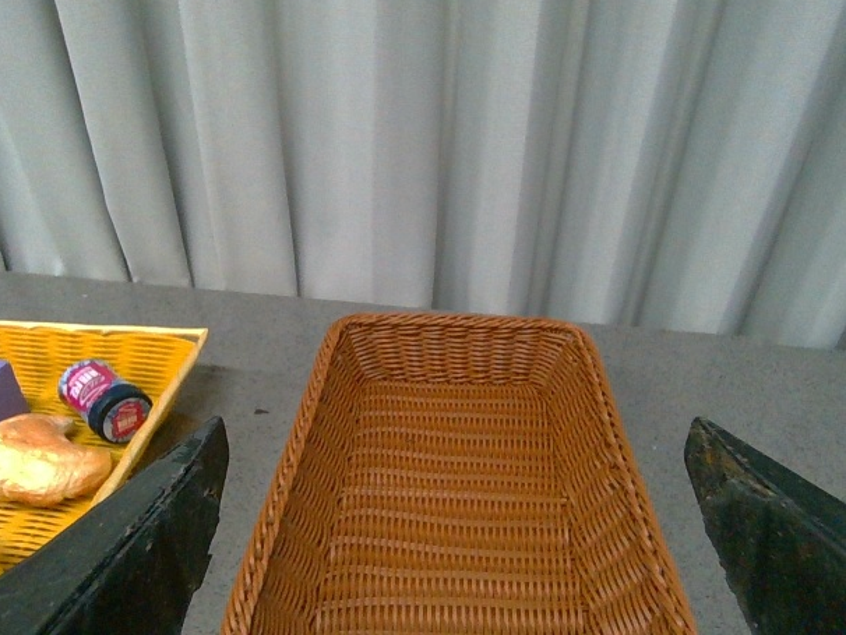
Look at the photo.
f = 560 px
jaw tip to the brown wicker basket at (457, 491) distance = 13.6 in.
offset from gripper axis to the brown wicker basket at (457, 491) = Right: 1.4 in / down: 10.4 in.
